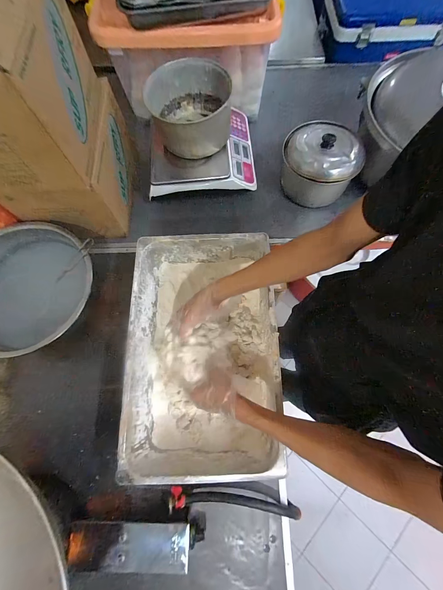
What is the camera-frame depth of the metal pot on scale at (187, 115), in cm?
70.4
